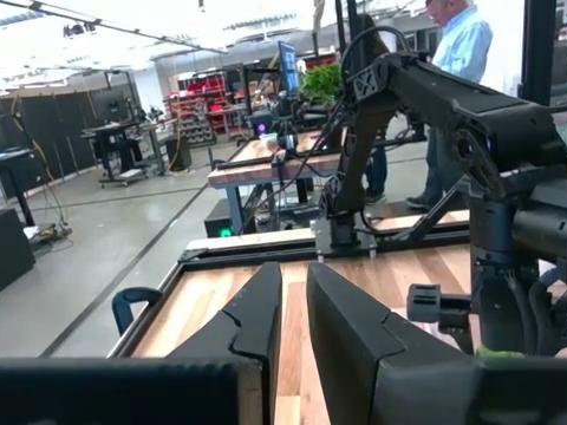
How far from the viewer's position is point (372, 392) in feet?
0.20

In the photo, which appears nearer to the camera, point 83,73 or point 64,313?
point 64,313

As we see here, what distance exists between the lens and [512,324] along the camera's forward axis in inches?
14.17

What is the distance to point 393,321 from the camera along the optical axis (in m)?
0.07

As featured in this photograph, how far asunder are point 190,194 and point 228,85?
1.59 metres

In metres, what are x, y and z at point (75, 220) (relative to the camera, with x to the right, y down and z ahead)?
(-2.445, 0.089, 4.348)

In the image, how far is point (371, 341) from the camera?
0.06 metres

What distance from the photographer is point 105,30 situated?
15.335ft

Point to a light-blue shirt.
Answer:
[461, 47]

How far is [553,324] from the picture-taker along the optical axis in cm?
33.2

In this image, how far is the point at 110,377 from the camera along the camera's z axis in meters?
0.03

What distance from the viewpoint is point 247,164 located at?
6.165ft

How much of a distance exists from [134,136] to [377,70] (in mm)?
5226

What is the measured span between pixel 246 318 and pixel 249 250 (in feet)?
2.65

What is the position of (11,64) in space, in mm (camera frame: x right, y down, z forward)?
(-3392, -1849, 4573)

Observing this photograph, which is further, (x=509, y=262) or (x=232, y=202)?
(x=232, y=202)

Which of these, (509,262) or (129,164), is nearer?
(509,262)

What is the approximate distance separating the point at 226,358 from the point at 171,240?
3.47 metres
